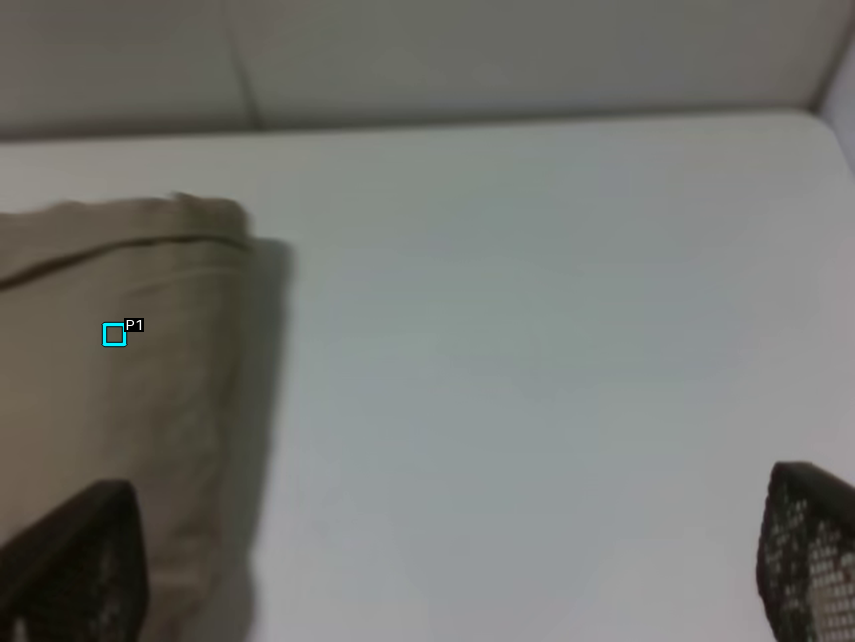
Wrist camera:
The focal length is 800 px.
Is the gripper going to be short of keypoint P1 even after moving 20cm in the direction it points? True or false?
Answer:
True.
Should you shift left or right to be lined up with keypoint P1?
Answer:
Left.
